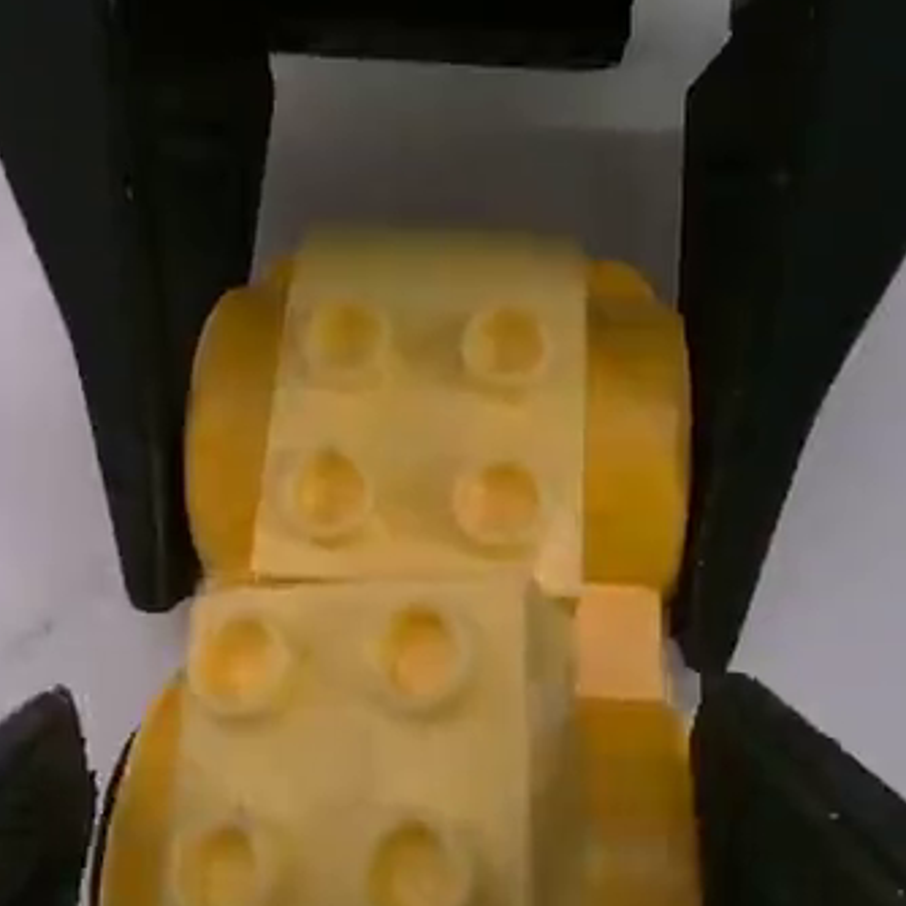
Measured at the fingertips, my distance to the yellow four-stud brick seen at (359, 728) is 0.3 inches.
